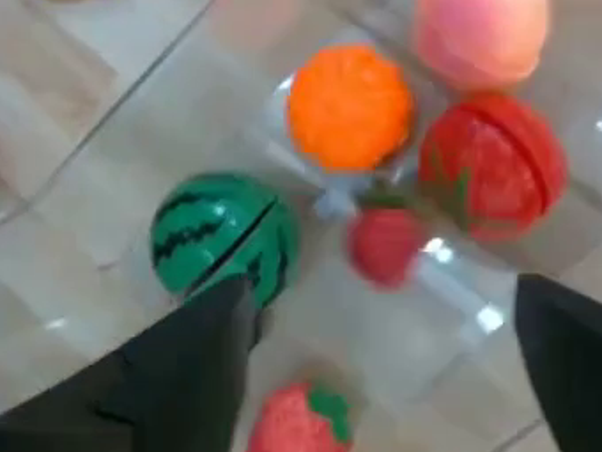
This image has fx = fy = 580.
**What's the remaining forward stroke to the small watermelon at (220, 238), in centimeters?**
10.4 centimeters

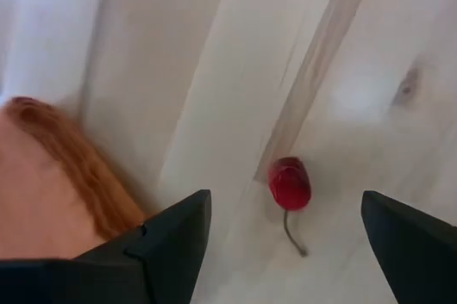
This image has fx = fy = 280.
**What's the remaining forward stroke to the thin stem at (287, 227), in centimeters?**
2.6 centimeters

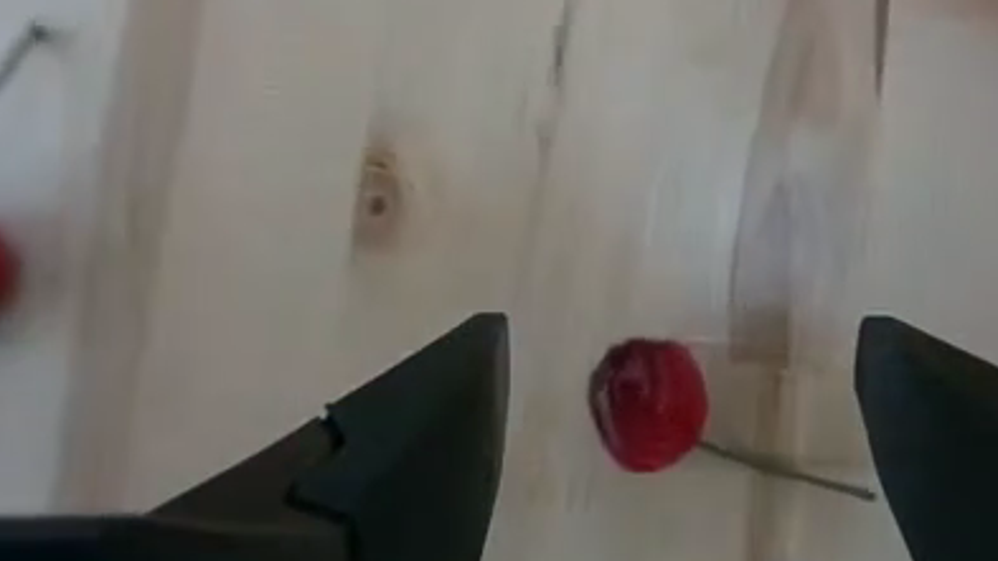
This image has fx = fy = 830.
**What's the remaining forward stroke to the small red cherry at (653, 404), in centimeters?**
0.9 centimeters

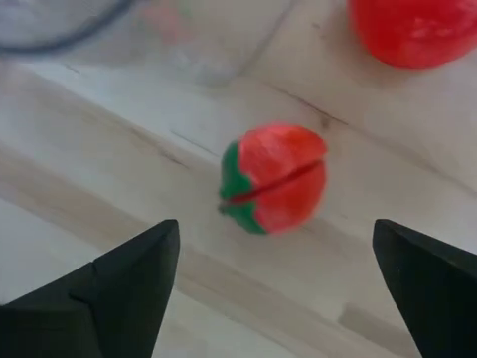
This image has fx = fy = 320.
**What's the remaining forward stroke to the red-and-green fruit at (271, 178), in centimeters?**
1.3 centimeters

